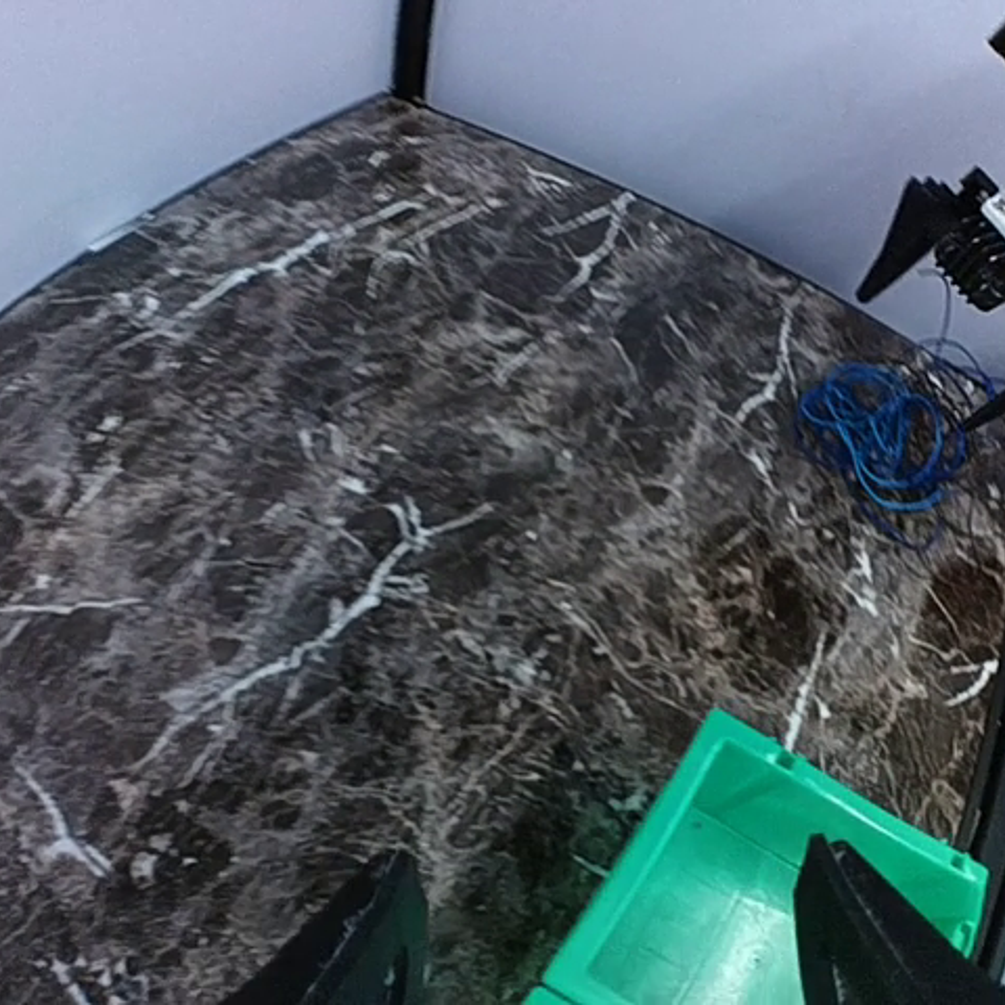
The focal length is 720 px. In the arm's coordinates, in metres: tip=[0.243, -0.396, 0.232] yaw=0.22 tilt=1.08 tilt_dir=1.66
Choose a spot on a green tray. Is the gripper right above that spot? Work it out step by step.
Green tray: at (689, 922)
Where the gripper would land: (495, 941)
Gap right in the image ≈ 0.084 m
Gap up in the image ≈ 0.009 m
Image right, in the arm's axes = (cos(yaw), sin(yaw)) = (cos(0.22), sin(0.22)) = (0.976, 0.218)
Image up, in the arm's axes = (-sin(yaw), cos(yaw)) = (-0.218, 0.976)
Move = gap right × image right + gap up × image up = 0.084 × (0.976, 0.218) + 0.009 × (-0.218, 0.976) = (0.080, 0.027) m
Goal = tip + move = (0.243, -0.396) + (0.080, 0.027) = (0.323, -0.369) m
Distance to move = √(0.080² + 0.027²) = 0.084 m
Lined up (within 0.02 m)? 0.084 ≥ 0.02, so no
